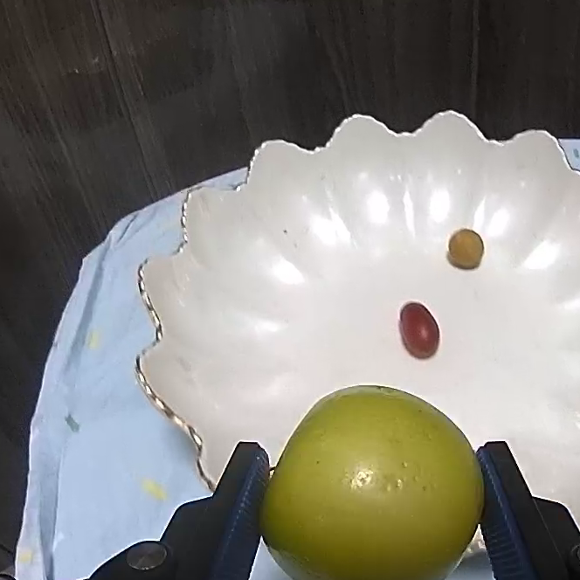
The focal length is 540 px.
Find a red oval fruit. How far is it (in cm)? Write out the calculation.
Pixel: (417, 325)
Edges: (419, 303), (419, 357)
Size in the image = 357 - 303 = 54 px
True size ≈ 2.9 cm
Distance from the camera = focal length * true size / size in the image = 540 * 2.9 / 54 = 29.0 cm
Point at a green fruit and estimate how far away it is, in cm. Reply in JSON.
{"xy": [374, 498], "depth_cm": 9.0}
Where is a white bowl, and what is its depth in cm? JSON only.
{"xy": [577, 344], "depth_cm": 28.3}
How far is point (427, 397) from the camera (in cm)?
26.9
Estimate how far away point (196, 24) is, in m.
0.383
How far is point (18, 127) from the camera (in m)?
0.330
